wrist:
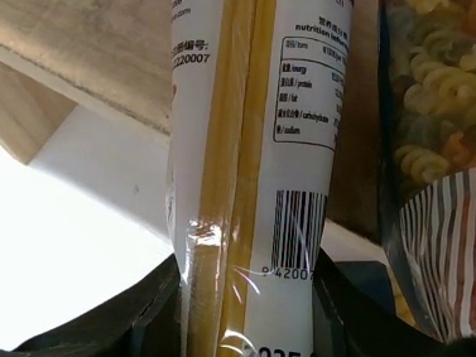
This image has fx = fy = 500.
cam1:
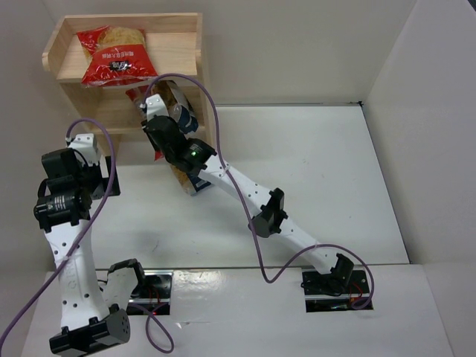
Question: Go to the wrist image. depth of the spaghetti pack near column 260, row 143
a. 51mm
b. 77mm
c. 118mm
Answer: c.

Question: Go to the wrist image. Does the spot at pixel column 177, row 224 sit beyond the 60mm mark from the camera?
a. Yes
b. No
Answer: a.

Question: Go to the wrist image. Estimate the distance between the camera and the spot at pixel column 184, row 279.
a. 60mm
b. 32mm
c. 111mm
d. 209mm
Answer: c.

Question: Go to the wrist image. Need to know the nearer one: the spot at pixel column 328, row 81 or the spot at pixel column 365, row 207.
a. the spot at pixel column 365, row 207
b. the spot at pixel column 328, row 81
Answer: b.

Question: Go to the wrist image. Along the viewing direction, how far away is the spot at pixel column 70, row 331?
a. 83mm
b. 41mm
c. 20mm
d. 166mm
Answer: a.

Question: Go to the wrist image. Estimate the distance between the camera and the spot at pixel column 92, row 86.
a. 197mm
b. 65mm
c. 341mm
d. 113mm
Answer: a.

